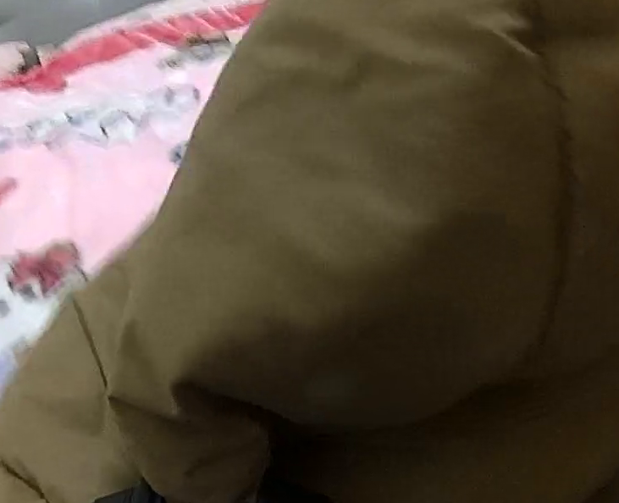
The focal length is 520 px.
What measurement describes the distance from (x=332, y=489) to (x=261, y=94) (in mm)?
68

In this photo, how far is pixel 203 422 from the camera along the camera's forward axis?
0.07 m

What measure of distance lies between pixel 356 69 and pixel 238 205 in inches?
1.04

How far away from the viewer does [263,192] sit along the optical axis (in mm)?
74

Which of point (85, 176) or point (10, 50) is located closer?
point (85, 176)

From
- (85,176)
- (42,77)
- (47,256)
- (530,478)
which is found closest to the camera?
(530,478)

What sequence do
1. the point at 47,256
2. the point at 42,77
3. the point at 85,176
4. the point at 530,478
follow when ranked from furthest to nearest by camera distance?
the point at 42,77 → the point at 85,176 → the point at 47,256 → the point at 530,478

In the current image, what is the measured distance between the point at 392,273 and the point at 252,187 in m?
0.03

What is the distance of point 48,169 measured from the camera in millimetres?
571

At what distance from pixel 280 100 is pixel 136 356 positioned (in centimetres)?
4.6

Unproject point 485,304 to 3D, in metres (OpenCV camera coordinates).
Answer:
(0.025, 0.007, 0.069)

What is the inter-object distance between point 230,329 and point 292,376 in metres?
0.01

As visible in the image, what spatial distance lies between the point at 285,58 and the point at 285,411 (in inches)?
2.13

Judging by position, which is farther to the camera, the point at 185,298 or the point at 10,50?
the point at 10,50

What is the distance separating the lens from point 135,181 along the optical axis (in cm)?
49.6

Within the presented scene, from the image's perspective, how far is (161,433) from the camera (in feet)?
0.25

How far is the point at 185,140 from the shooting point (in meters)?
0.57

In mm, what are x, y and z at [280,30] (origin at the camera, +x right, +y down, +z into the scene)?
(-3, -36, 79)

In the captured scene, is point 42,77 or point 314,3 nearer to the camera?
point 314,3

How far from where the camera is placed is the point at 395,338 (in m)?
0.07

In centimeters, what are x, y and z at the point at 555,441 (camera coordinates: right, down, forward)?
(4.9, 3.4, 8.8)

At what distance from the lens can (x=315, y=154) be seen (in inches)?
2.82

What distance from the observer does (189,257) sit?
0.260ft
